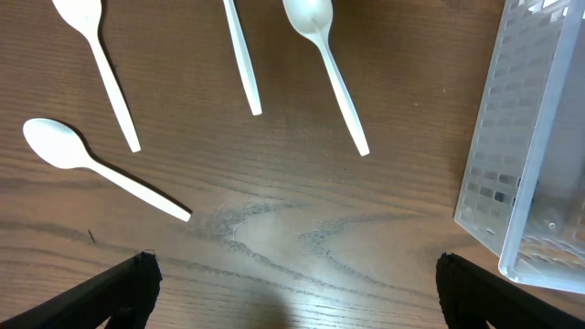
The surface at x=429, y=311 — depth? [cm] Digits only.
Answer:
28.4
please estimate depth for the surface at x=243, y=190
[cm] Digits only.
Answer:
27.0
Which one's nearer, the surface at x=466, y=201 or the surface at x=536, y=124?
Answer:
surface at x=536, y=124
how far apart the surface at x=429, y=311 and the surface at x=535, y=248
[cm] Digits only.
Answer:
10.8
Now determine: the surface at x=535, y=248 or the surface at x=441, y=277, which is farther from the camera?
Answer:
surface at x=535, y=248
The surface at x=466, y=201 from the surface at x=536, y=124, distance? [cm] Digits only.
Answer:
9.1
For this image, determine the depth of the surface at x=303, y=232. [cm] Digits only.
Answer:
27.5
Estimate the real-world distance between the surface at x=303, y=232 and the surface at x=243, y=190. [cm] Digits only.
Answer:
6.8
